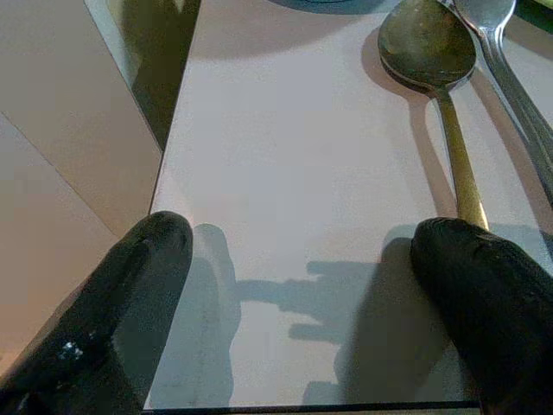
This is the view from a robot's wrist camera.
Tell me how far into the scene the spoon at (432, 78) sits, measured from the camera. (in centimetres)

Looking through the camera, the spoon at (432, 78) is about 12.7 centimetres away.

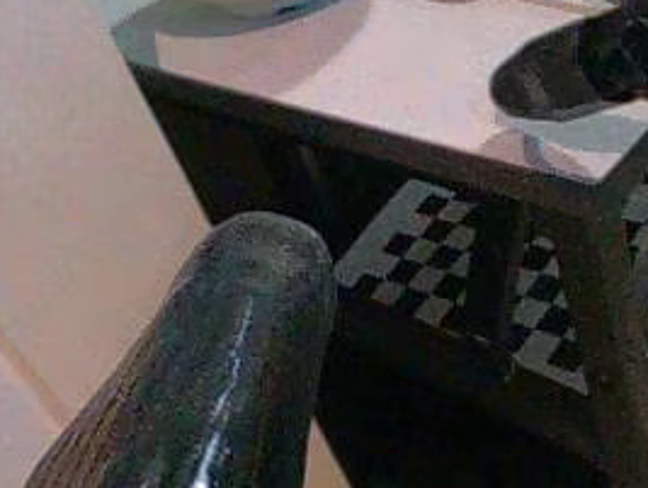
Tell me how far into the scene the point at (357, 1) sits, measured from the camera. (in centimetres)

Looking through the camera, the point at (357, 1) is about 44.5 centimetres away.

